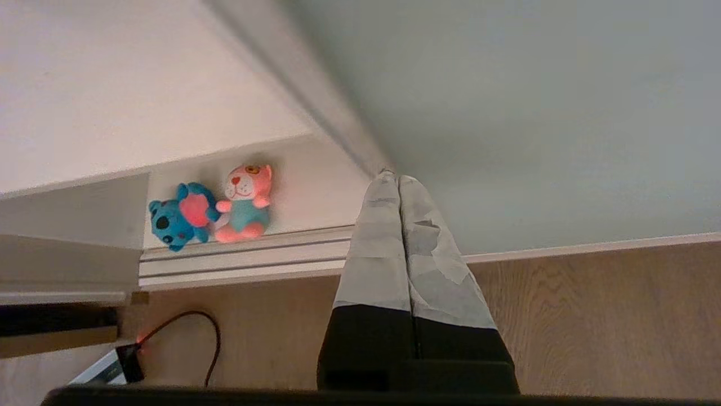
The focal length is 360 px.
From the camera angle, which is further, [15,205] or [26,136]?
[15,205]

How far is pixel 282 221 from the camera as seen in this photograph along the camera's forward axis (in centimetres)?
89.6

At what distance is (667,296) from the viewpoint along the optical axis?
738 mm

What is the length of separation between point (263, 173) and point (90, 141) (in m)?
0.440

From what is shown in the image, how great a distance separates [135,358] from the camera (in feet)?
3.269

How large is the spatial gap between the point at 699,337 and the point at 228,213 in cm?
104.8

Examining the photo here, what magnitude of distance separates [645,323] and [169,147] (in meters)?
0.920

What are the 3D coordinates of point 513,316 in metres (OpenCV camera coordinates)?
(0.336, 0.245, 0.799)

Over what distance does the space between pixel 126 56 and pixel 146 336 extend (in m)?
0.843

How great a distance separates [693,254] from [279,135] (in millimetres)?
879

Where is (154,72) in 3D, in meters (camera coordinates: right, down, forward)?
(-0.258, -0.164, 0.442)

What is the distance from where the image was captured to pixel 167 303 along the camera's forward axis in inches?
40.22

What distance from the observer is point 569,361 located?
752mm

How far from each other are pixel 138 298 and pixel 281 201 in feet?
1.721

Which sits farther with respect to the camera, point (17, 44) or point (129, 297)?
point (129, 297)

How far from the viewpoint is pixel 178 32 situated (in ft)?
1.470

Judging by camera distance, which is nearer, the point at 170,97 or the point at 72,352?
the point at 170,97

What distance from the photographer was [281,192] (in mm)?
915

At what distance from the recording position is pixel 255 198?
85.2 cm

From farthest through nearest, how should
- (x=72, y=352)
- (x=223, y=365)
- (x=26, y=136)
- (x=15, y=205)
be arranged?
(x=72, y=352)
(x=223, y=365)
(x=15, y=205)
(x=26, y=136)

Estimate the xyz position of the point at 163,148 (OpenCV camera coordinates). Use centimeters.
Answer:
(-22.5, -6.5, 40.6)

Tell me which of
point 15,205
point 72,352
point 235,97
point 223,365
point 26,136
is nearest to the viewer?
point 235,97

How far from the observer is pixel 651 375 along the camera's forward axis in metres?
0.712
